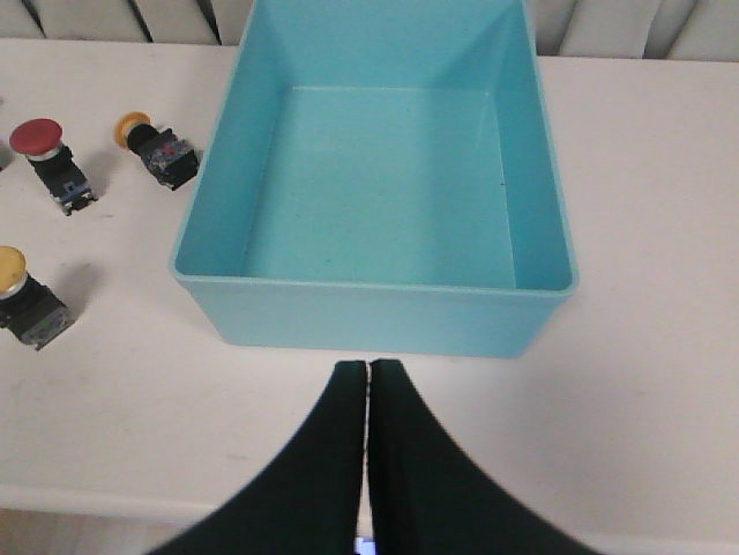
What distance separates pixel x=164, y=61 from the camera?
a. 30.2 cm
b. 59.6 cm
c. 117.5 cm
b
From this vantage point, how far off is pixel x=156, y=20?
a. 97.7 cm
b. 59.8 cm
b
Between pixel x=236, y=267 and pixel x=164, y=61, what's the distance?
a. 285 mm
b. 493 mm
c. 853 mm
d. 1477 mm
a
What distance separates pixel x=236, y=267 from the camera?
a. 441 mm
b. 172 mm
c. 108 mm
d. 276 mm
a
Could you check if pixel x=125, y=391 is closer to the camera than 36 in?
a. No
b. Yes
b
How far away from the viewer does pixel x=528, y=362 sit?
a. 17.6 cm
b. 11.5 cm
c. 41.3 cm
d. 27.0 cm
c
